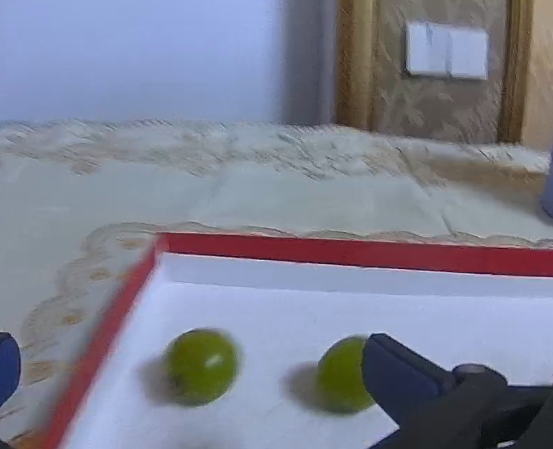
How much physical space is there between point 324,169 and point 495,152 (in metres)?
0.266

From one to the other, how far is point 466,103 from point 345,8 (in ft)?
0.998

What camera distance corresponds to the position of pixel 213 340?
23.1 centimetres

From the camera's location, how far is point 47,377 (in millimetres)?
239

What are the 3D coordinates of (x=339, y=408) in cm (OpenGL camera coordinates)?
(3.2, -8.6, -23.5)

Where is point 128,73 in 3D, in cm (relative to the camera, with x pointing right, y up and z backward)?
(-27.0, 28.2, -90.9)

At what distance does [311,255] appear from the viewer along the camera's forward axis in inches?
12.66

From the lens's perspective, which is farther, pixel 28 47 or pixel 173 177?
pixel 28 47

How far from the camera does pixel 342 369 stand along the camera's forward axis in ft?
0.736

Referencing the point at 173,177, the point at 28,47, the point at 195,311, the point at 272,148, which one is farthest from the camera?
the point at 28,47

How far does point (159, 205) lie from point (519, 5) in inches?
32.31

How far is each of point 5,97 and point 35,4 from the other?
0.191 metres

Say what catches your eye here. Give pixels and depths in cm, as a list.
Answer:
- red tray (381,254): 32.1 cm

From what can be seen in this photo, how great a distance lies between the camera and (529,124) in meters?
1.011

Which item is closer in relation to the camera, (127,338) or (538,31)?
(127,338)

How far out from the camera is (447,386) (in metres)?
0.100

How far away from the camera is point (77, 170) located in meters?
0.510

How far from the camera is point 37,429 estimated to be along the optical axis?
206mm
